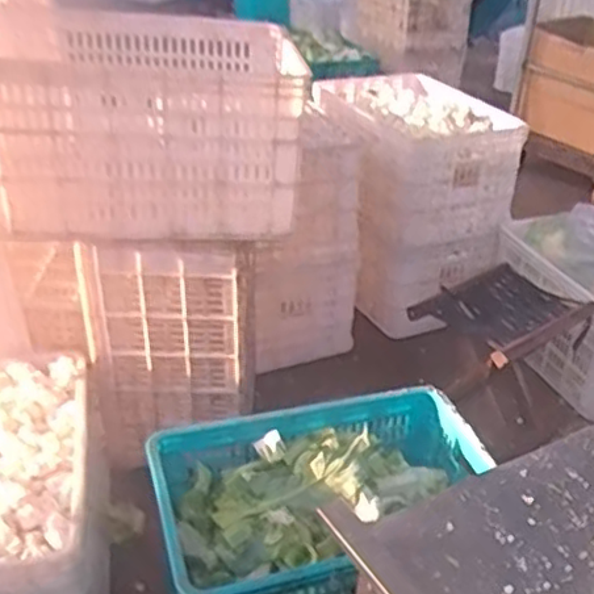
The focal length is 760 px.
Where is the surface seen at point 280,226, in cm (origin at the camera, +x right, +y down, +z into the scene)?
(-2.4, -11.0, 128.4)

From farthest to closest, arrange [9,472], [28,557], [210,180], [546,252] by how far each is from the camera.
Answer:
[546,252] → [210,180] → [9,472] → [28,557]

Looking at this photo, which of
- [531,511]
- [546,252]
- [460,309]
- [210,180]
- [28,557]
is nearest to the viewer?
[531,511]

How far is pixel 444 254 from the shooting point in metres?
1.930

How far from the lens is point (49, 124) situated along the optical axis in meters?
1.165

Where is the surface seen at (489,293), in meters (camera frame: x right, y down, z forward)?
(0.408, -0.005, 1.598)

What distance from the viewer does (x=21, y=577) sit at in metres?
0.990

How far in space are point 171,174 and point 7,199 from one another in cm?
24.0

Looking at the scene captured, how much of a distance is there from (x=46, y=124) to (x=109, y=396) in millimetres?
504

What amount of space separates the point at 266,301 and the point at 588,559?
996mm

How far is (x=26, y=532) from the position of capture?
1.042 meters

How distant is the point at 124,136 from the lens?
3.923 feet

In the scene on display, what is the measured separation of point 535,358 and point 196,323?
0.923 m

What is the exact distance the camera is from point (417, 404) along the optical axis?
51.73 inches

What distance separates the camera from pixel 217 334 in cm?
135.4

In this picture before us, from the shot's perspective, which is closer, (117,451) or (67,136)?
(67,136)

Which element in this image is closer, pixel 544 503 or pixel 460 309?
pixel 544 503

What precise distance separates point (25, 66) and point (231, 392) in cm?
61.4

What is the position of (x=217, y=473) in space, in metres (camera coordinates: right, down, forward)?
(-0.131, 0.293, 1.239)

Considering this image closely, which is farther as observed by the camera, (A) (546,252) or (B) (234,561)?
(A) (546,252)

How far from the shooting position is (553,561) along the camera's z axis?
2.759 feet

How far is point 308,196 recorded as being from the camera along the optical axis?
1649 millimetres

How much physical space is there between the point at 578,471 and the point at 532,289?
0.726m
